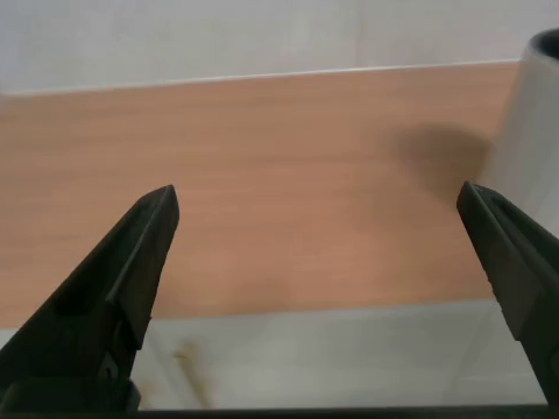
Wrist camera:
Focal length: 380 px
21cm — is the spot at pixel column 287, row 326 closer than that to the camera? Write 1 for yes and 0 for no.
0
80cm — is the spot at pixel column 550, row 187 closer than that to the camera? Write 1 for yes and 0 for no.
1
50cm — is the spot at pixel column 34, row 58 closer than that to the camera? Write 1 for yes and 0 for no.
0
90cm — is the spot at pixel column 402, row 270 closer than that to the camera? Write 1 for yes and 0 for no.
1
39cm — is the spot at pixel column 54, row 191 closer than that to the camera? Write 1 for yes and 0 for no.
0
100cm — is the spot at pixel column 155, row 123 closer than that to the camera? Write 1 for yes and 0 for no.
1
